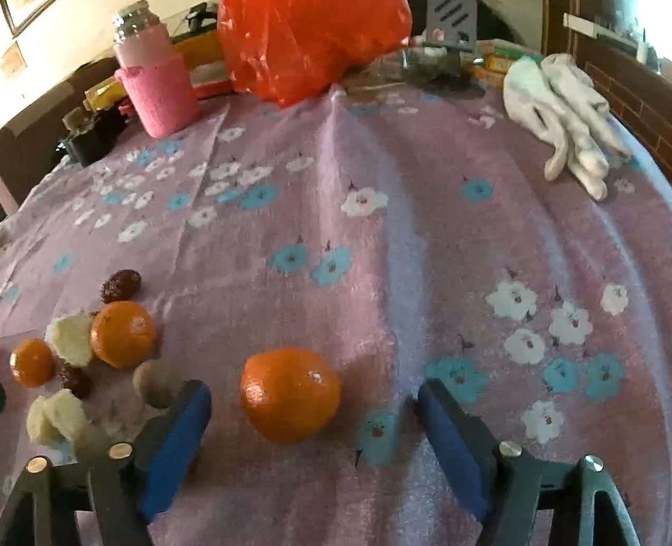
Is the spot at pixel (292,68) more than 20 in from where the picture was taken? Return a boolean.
false
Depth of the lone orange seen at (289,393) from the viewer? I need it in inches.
about 3.8 in
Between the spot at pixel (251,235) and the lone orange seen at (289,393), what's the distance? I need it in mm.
about 118 mm
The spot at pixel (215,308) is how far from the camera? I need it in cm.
about 15.8 cm
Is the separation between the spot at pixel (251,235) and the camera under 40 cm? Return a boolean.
true
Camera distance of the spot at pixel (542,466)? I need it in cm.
about 5.9 cm
